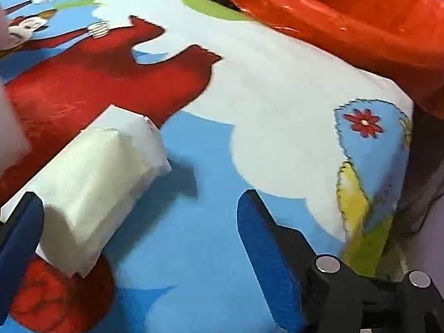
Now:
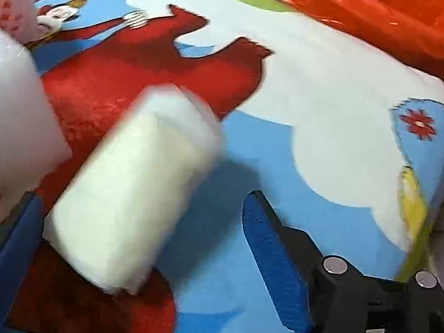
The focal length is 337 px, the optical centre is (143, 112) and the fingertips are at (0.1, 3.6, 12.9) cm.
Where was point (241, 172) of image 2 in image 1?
[183, 167]
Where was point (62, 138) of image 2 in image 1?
[23, 136]
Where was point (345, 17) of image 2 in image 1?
[298, 25]
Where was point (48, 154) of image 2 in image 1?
[11, 150]
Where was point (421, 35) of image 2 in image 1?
[377, 40]
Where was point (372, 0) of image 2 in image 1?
[323, 7]
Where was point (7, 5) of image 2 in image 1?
out of view
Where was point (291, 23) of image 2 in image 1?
[249, 31]
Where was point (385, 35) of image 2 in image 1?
[341, 41]
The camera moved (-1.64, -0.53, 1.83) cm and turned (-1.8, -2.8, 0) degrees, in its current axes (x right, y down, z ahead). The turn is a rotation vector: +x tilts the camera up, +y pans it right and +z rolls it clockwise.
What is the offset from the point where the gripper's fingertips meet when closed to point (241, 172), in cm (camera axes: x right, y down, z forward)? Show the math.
Match in image 1: (183, 167)
Lens distortion: too large to triangulate
Depth by eye: about 13.9 cm
Right of the camera: about 4.2 cm
Down from the camera: about 2.6 cm
Offset = (right, down, depth) - fingertips = (4.2, 2.6, 13.9) - (0.1, 3.6, 12.9) = (4.1, -1.0, 1.0) cm
Between the fingers? maybe
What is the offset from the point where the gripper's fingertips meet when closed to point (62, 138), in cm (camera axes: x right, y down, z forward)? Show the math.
Match in image 1: (23, 136)
Lens distortion: too large to triangulate
Depth by eye: about 14.5 cm
Right of the camera = (x - centre x) * depth / focal length = (62 - 143) * 14.5 / 337 = -3.5 cm
Down from the camera = (y - centre y) * depth / focal length = (138 - 112) * 14.5 / 337 = 1.1 cm
Offset = (right, down, depth) - fingertips = (-3.5, 1.1, 14.5) - (0.1, 3.6, 12.9) = (-3.6, -2.5, 1.6) cm
Between the fingers? no
